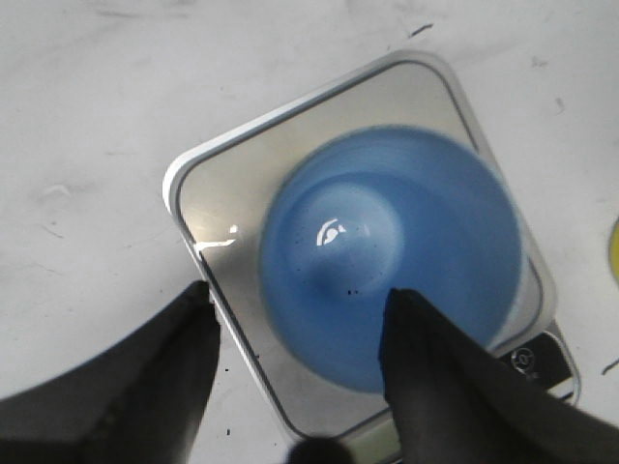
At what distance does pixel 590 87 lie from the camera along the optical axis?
26.2cm

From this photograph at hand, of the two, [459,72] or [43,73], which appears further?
[459,72]

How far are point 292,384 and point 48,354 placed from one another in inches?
4.75

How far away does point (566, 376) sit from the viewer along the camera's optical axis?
0.779ft

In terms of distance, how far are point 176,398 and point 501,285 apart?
0.092m

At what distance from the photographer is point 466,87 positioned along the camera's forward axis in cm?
25.3

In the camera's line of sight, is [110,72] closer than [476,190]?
No

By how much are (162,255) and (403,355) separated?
0.160 meters

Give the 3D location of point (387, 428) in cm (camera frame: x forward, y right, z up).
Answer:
(22.7, 3.7, -10.4)

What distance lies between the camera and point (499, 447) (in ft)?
0.226

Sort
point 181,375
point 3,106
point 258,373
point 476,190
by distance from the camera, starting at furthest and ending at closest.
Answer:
point 3,106
point 258,373
point 476,190
point 181,375

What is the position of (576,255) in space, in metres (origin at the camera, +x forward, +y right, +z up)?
(0.259, 0.144, -0.024)

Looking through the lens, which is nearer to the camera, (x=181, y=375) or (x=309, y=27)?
(x=181, y=375)

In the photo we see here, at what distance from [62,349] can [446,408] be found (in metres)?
0.208

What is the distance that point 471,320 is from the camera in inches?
5.52

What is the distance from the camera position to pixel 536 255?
220 millimetres

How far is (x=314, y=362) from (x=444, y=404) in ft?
0.162

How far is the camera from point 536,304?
221mm

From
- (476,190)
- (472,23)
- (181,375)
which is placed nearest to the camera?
(181,375)

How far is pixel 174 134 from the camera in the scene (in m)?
0.238

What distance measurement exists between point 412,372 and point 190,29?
0.662 ft

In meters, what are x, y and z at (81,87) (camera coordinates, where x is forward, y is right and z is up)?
(0.234, -0.112, 0.060)

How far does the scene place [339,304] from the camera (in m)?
0.196
